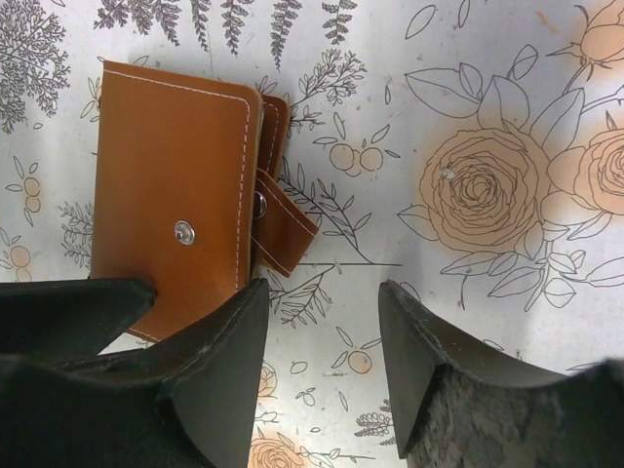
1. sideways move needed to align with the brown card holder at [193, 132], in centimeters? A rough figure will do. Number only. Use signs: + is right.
-4
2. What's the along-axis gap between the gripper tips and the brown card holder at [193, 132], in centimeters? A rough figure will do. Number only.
3
